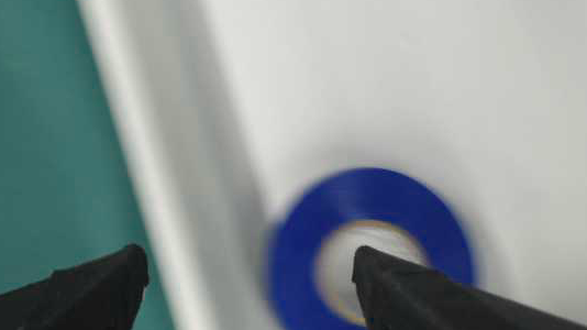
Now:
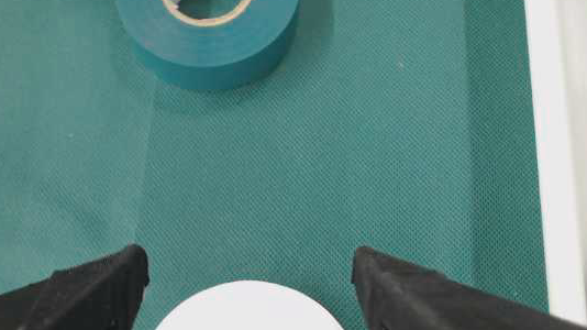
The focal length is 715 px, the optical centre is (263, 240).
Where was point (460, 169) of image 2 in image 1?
[110, 157]
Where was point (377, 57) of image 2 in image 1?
[6, 60]
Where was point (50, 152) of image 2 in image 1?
out of view
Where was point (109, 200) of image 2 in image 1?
out of view
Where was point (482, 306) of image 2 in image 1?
on the gripper
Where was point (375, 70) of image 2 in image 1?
[7, 75]
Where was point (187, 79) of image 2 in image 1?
out of view
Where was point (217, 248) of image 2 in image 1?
out of view
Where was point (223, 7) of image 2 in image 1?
out of view
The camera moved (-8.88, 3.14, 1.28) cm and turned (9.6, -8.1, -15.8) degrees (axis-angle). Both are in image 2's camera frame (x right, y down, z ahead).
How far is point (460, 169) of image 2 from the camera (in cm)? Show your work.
Same point in image 1: (110, 157)
Lens distortion: small
With the camera's turn undone = (110, 157) rotated by (-9.6, 8.1, 15.8) degrees = (224, 253)
Parallax in x = 224 - 460 = -236 px
Pixels from centre = 224 - 263 = -39 px
Depth = (focal length * move right - pixels from centre * move ahead) / parallax = (715 * (-8.88) - (-39) * 1.28) / (-236) = (-6349.2 - (-49.92)) / (-236) = -6299.28 / (-236) = 26.7 cm
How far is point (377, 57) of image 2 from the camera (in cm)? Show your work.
Same point in image 1: (6, 60)
Lens distortion: small
With the camera's turn undone = (6, 60) rotated by (-9.6, 8.1, 15.8) degrees = (159, 141)
Parallax in x = 159 - 377 = -218 px
Pixels from centre = 159 - 263 = -104 px
Depth = (focal length * move right - pixels from centre * move ahead) / parallax = (715 * (-8.88) - (-104) * 1.28) / (-218) = (-6349.2 - (-133.12)) / (-218) = -6216.08 / (-218) = 28.5 cm
